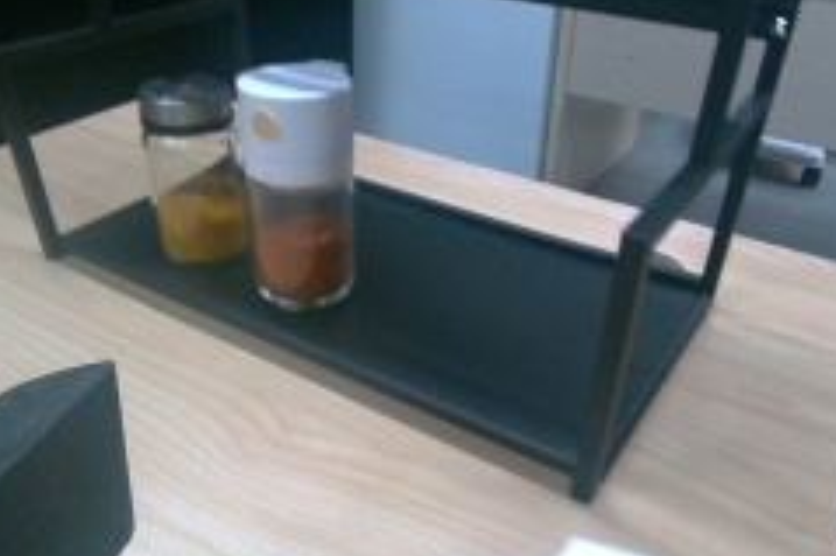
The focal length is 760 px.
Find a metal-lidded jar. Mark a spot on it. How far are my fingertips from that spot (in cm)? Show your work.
Where the fingertips would meet: at (482, 380), depth ≈ 11.2 cm
Metal-lidded jar: at (197, 201), depth ≈ 48.9 cm
Forward = object depth − fingertip depth = 48.9 − 11.2 = 37.7 cm
Right of the fingertips ≈ -15.3 cm
Down from the fingertips ≈ -9.3 cm
Total distance = √(forward² + right² + down²) = √(37.7² + (-15.3)² + (-9.3)²) = 41.7 cm
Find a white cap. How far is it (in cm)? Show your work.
Pixel: (292, 124)
Opposite edges: (293, 64), (293, 187)
Size in pixels = 187 − 64 = 123 px
Real size ≈ 6.8 cm
Depth = focal length × real size ÷ size in pixels = 760 × 6.8 ÷ 123 = 42.0 cm
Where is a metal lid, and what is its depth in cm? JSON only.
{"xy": [190, 99], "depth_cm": 46.0}
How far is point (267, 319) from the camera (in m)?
0.460
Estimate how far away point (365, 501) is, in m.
0.368
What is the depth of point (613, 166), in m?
2.277
